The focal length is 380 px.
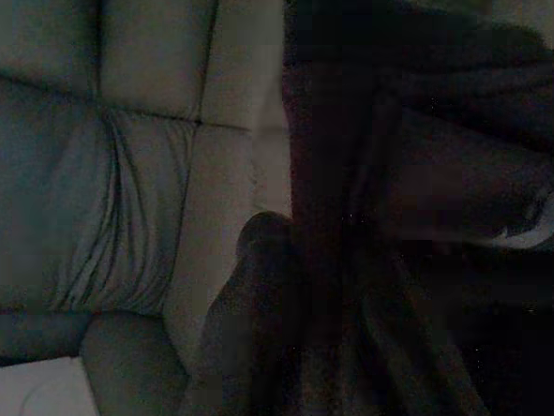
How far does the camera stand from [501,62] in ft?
0.248

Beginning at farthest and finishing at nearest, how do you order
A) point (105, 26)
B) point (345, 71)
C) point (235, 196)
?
point (105, 26)
point (235, 196)
point (345, 71)

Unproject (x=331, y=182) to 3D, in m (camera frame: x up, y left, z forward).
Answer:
(0.005, -0.010, 0.070)

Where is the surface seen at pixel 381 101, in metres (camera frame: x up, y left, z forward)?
(0.020, -0.019, 0.070)

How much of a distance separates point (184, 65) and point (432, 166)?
0.845 metres

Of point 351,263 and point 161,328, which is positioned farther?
point 161,328

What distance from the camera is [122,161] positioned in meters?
0.833

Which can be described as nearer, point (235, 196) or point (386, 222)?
point (386, 222)

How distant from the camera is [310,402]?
6.7 cm

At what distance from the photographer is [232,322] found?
0.063m

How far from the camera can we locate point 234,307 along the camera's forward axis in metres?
0.064

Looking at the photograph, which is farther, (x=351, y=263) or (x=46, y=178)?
(x=46, y=178)

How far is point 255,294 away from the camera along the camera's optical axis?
0.065 metres

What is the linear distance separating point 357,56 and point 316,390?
59 mm

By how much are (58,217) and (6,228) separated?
0.095m

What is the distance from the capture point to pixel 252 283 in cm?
6.6

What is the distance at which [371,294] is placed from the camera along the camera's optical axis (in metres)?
0.065

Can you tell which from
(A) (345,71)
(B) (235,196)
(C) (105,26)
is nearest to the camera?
(A) (345,71)

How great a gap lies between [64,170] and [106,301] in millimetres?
309

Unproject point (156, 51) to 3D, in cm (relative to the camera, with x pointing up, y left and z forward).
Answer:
(34.0, 26.2, 82.0)

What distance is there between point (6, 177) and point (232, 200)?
458 mm

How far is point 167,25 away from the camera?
80.7cm

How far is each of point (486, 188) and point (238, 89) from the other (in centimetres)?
67.9
